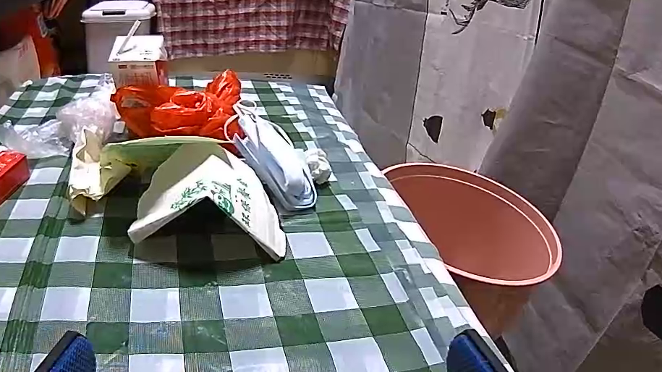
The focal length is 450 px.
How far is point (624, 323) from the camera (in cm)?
40.6
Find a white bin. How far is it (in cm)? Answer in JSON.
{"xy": [110, 19], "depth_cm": 105.1}
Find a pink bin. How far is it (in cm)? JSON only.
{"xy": [499, 247], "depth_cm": 57.2}
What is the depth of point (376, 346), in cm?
27.2
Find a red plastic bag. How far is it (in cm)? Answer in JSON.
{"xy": [150, 110], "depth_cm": 40.2}
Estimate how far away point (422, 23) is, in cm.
87.3
